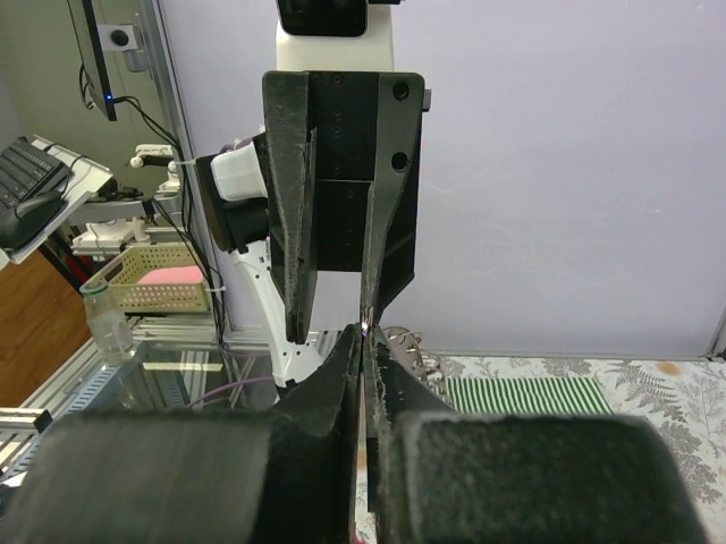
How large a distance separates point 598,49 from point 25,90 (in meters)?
2.514

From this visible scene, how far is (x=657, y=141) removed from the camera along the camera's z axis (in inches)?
27.98

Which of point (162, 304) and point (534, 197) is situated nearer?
point (534, 197)

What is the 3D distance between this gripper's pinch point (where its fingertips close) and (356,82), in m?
0.118

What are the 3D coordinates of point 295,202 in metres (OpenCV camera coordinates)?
(-0.030, -0.032, 0.188)

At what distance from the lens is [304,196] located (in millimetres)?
190

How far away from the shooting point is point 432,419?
0.034 meters

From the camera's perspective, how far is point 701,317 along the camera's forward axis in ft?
2.802

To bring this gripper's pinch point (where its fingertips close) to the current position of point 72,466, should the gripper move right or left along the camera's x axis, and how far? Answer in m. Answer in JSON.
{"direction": "left", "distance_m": 0.021}

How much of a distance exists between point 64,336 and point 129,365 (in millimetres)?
1512

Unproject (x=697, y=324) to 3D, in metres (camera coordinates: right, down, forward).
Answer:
(0.648, 0.094, 0.862)

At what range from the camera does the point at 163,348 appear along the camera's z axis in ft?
3.084

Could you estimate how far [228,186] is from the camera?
1.713 ft

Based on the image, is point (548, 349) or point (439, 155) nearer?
point (439, 155)

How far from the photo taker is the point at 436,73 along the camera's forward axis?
2.286ft

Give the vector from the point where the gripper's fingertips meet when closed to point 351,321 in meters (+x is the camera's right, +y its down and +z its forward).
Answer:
(-0.033, 0.075, 0.789)

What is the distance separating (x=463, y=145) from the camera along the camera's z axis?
0.745 meters

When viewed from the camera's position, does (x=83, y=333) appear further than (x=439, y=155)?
Yes

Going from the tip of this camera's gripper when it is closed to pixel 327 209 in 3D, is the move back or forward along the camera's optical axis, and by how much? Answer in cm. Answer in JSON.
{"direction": "forward", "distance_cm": 7.8}

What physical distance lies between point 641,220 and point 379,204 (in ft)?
2.487

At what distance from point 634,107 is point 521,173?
193 millimetres

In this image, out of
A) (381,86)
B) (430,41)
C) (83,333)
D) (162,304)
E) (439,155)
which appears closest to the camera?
(381,86)

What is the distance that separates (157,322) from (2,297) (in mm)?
1259

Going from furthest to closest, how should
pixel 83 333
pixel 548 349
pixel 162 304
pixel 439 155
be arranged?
pixel 83 333, pixel 162 304, pixel 548 349, pixel 439 155

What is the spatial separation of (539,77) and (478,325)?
0.471 meters

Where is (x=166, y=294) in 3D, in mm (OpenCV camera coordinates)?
(-458, 39, 1010)

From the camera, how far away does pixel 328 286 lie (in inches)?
35.54
